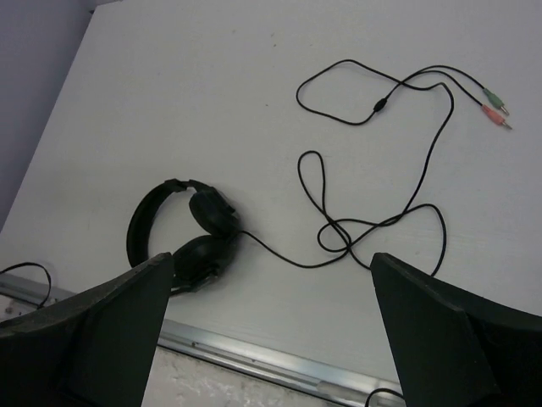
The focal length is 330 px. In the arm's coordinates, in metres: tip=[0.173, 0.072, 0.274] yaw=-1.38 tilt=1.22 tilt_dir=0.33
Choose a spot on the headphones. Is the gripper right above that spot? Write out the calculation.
Headphones: pixel (206, 256)
Spot straight below the gripper: (362, 302)
Gap right in the picture ≈ -0.182 m
Gap up in the picture ≈ 0.060 m
Picture right, in the arm's axes = (cos(yaw), sin(yaw)) = (cos(-1.38), sin(-1.38)) = (0.190, -0.982)
Picture up, in the arm's axes = (-sin(yaw), cos(yaw)) = (0.982, 0.190)
Move = gap right × picture right + gap up × picture up = -0.182 × (0.190, -0.982) + 0.060 × (0.982, 0.190) = (0.024, 0.190) m
New position = tip + move = (0.173, 0.072) + (0.024, 0.190) = (0.197, 0.262) m
Length of the move = √(0.024² + 0.190²) = 0.192 m
Lined up (within 0.02 m)? 0.192 ≥ 0.02, so no
